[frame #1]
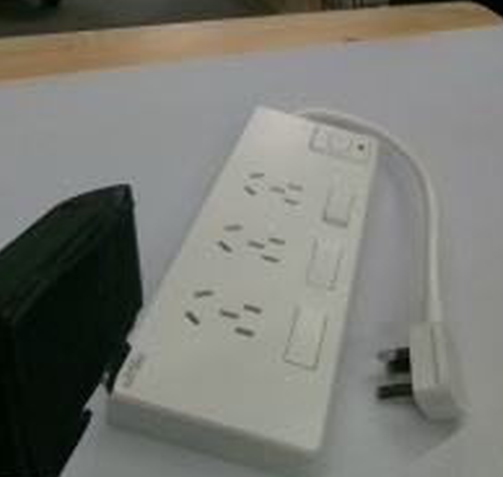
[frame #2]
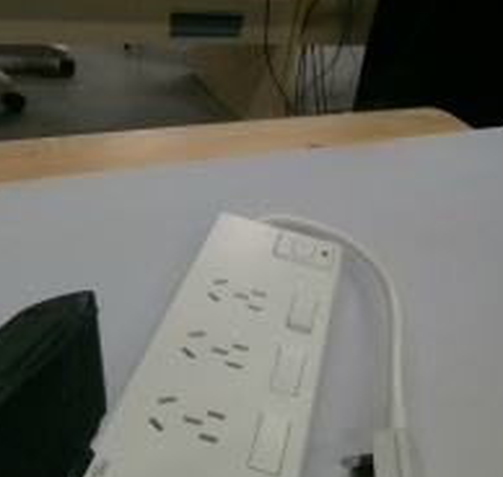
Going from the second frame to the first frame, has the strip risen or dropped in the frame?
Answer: risen
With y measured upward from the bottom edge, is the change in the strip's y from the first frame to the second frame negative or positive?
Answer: negative
